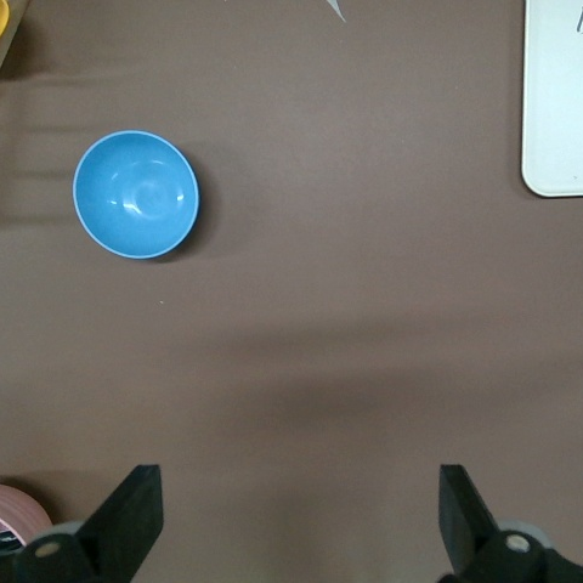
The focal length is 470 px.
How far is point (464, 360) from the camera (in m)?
0.58
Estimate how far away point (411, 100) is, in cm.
53.5
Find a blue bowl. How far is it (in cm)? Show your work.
Location: (135, 182)
Edge pixels: (89, 148), (181, 240)
Apparent size = √((181 − 89)² + (240 − 148)²) = 130 px
True size ≈ 13.4 cm
Depth = focal length × true size ÷ apparent size = 470 × 13.4 ÷ 130 = 48.4 cm
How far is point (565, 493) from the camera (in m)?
0.61
